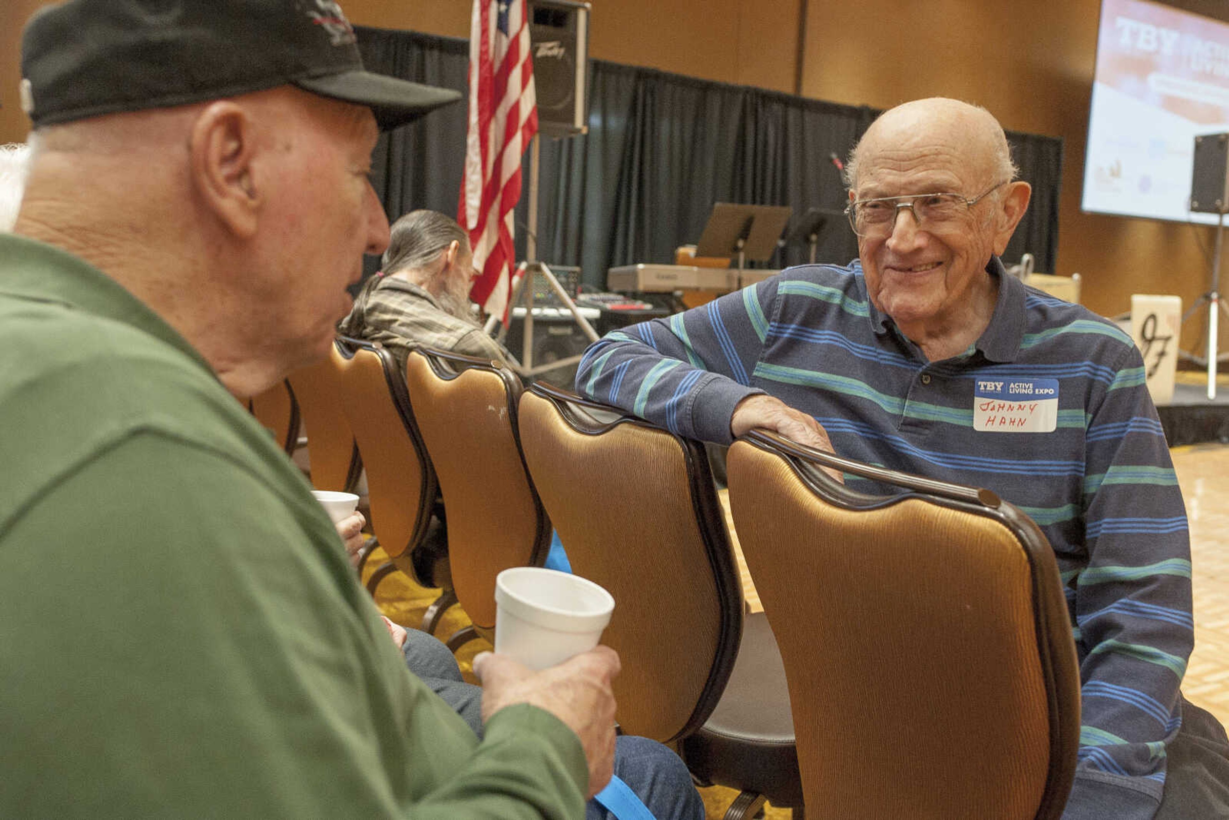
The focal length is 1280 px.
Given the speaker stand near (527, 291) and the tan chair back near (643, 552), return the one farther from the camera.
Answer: the speaker stand
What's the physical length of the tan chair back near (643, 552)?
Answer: around 0.53 m
